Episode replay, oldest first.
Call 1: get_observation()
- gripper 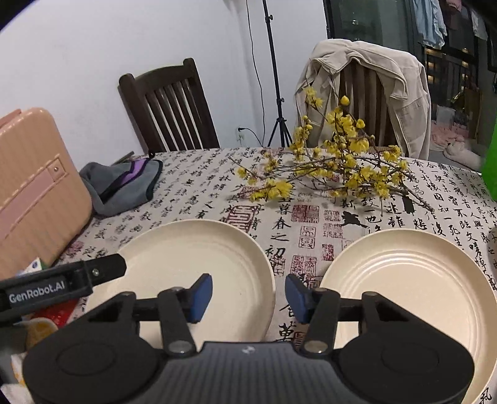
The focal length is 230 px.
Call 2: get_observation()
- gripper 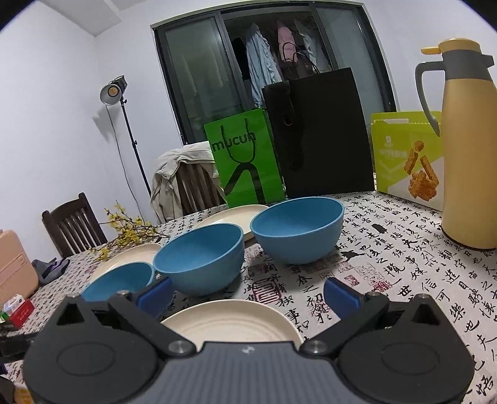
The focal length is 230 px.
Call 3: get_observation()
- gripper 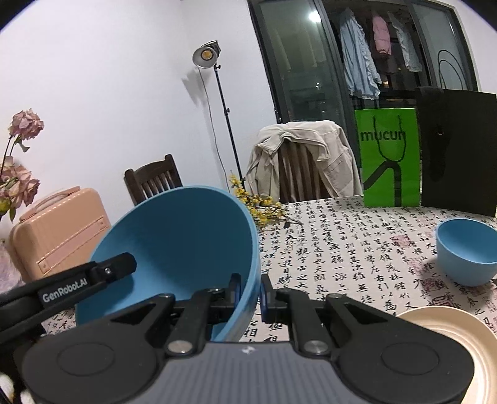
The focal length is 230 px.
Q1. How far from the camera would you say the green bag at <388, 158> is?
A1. 52.6 centimetres from the camera.

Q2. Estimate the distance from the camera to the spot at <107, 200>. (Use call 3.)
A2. 83.4 centimetres or so.

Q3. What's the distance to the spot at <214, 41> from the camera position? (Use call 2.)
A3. Maybe 174.5 centimetres.

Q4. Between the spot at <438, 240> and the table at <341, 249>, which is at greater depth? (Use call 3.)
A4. Looks like the table at <341, 249>.

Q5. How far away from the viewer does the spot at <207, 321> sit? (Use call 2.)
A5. It's roughly 28.0 centimetres from the lens.

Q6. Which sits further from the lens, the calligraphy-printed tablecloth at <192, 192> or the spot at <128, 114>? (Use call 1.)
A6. The spot at <128, 114> is deeper.

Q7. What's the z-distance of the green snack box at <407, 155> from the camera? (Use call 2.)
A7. That's 40.9 centimetres.

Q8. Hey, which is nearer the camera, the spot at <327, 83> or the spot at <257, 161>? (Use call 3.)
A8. The closer one is the spot at <257, 161>.

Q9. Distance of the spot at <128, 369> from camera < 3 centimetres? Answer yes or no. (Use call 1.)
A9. no

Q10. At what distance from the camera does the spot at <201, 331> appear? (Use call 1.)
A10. 19.7 centimetres or so.

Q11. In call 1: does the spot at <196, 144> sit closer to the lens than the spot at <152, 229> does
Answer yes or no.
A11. no

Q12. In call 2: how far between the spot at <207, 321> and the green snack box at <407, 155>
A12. 50.7 centimetres or so.

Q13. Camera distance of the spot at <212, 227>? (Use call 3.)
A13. The depth is 17.6 centimetres.

